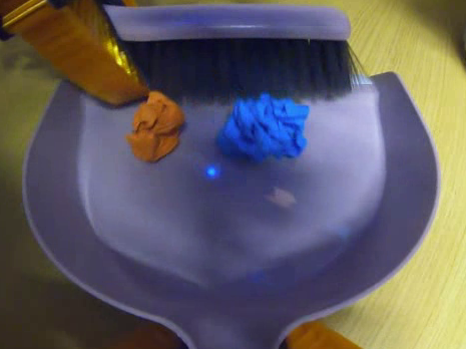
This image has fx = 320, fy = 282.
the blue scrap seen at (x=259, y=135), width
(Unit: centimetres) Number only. 4.1
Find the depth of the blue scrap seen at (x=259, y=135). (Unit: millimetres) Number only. 159
